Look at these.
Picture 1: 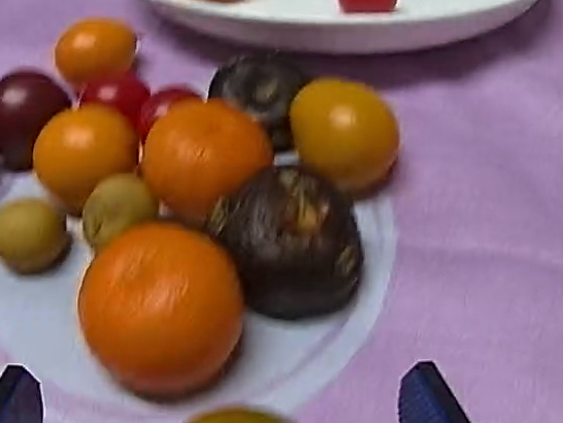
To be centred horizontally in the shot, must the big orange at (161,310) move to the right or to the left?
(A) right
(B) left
(A)
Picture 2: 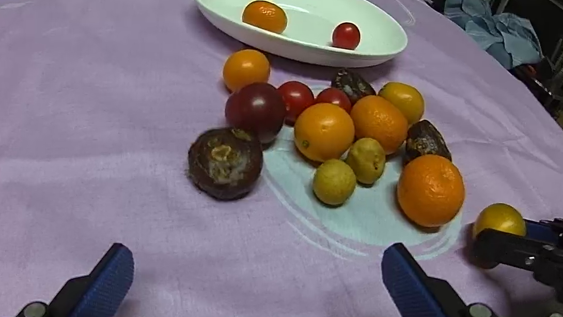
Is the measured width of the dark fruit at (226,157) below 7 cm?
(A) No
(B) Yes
(B)
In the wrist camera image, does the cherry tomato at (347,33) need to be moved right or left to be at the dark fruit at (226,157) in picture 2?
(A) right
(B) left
(B)
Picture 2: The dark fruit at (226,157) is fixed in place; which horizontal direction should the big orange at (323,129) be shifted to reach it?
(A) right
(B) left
(B)
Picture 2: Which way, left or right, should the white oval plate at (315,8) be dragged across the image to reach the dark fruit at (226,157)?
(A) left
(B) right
(A)
